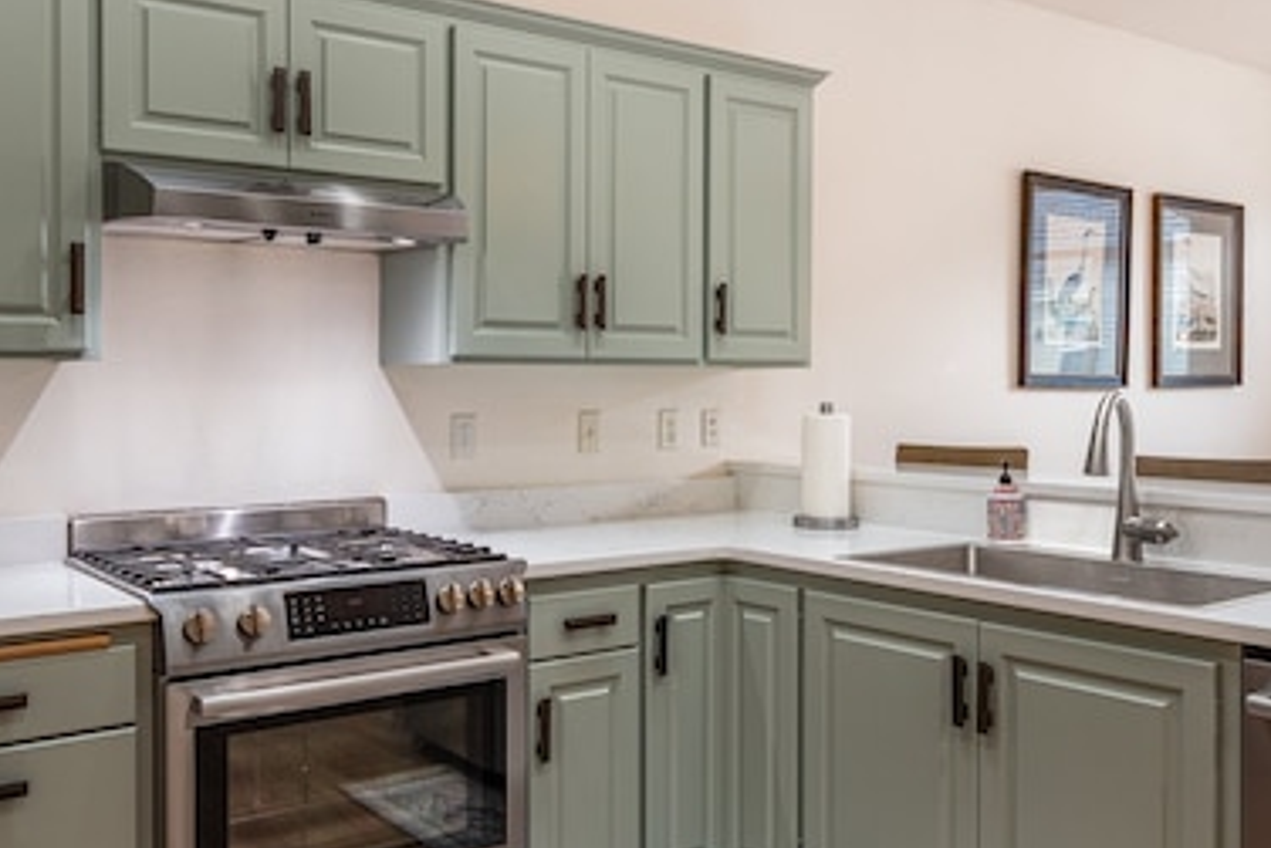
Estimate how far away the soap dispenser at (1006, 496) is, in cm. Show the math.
Opposite edges: (1007, 461), (1011, 541)
Real size: about 19.2 cm
Size in pixels = sqrt((1011 - 1007)^2 + (541 - 461)^2) = 80 px
Focal length: about 1330 px
Depth = focal length * real size / size in pixels = 1330 * 19.2 / 80 = 319.2 cm
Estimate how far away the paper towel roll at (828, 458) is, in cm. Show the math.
Opposite edges: (825, 402), (824, 529)
Real size: about 34.1 cm
Size in pixels = sqrt((825 - 824)^2 + (529 - 402)^2) = 127 px
Depth = focal length * real size / size in pixels = 1330 * 34.1 / 127 = 357.1 cm
